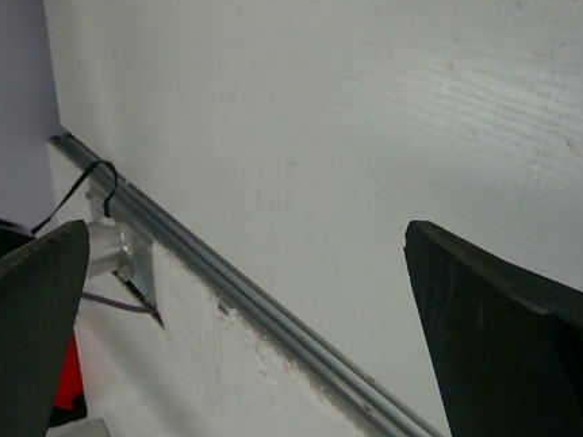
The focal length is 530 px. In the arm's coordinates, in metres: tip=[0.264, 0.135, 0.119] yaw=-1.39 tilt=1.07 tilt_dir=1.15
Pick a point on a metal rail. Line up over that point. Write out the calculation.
Metal rail: pixel (355, 388)
Spot straight below the gripper: (508, 148)
Error right in the image ~ -0.077 m
Error up in the image ~ -0.183 m
Image right, in the arm's axes = (cos(yaw), sin(yaw)) = (cos(-1.39), sin(-1.39)) = (0.180, -0.984)
Image up, in the arm's axes = (-sin(yaw), cos(yaw)) = (0.984, 0.180)
Move = error right * image right + error up * image up = -0.077 * (0.180, -0.984) + (-0.183) * (0.984, 0.180) = (-0.194, 0.043) m
Goal = tip + move = (0.264, 0.135) + (-0.194, 0.043) = (0.070, 0.178) m
Length of the move = sqrt((-0.194)**2 + 0.043**2) = 0.199 m
Lined up already (within 0.02 m)? 0.199 >= 0.02, so no
